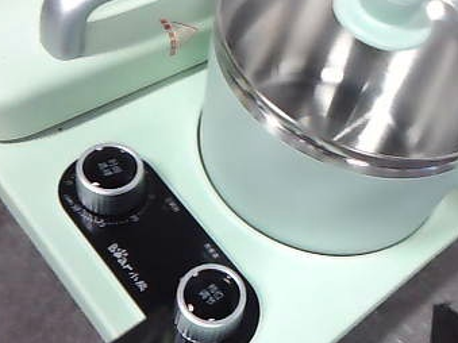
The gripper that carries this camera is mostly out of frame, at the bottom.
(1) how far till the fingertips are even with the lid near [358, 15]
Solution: That'd be 186 millimetres.
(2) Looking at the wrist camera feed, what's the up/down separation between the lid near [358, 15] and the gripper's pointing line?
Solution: 42 millimetres up in the tool frame.
